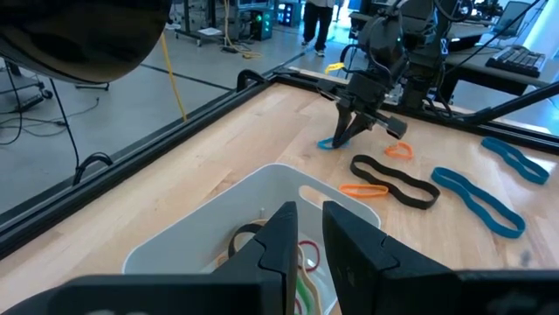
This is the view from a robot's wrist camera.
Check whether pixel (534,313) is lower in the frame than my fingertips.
Yes.
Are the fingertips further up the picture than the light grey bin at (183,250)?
Yes.
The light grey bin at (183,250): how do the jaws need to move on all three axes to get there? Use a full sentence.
To land the fingertips on the light grey bin, translate the gripper 3.9 in left, 4.2 in down and 4.5 in forward.
